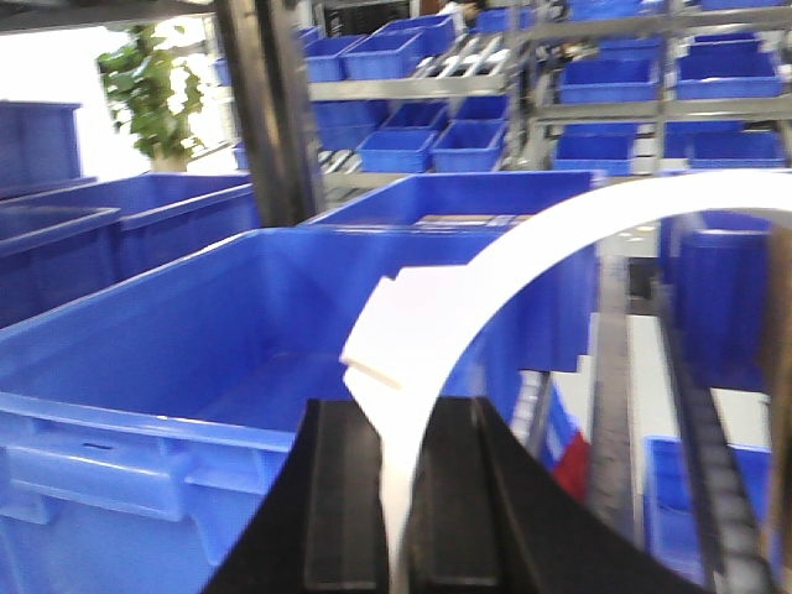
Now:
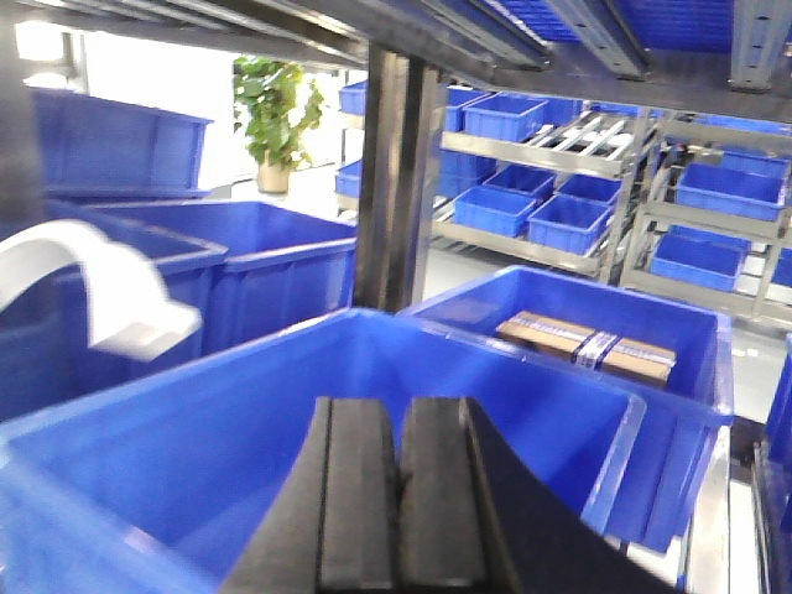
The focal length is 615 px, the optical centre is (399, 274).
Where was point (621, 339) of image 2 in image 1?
[518, 216]
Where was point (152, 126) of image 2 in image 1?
[15, 121]
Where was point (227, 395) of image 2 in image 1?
[143, 318]
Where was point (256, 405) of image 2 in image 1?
[177, 326]
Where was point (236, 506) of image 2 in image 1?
hidden
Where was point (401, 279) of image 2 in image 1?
[304, 209]
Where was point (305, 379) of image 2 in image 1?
[221, 299]
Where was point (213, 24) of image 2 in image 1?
[51, 2]
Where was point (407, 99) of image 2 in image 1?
[262, 28]
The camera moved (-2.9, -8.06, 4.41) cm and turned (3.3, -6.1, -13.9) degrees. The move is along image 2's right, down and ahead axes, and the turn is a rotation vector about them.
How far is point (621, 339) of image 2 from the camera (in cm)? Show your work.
Match in image 1: (518, 216)
Lens distortion: small
Corrected for the turn = (518, 216) rotated by (-3.3, 6.1, 13.9) degrees = (593, 289)
Parallax in y = 289 - 339 = -50 px
Pixels from centre = 289 - 274 = 15 px
Depth = (focal length * move down - pixels from centre * move ahead) / parallax = (615 * (-8.06) - 15 * 4.41) / (-50) = (-4956.9 - 66.15) / (-50) = -5023.05 / (-50) = 100.5 cm
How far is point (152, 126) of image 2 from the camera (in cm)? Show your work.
Match in image 1: (15, 121)
Lens distortion: small
Corrected for the turn = (15, 121) rotated by (-3.3, 6.1, 13.9) degrees = (145, 91)
Parallax in y = 91 - 126 = -35 px
Pixels from centre = 91 - 274 = -183 px
Depth = (focal length * move down - pixels from centre * move ahead) / parallax = (615 * (-8.06) - (-183) * 4.41) / (-35) = (-4956.9 - (-807.03)) / (-35) = -4149.87 / (-35) = 118.6 cm
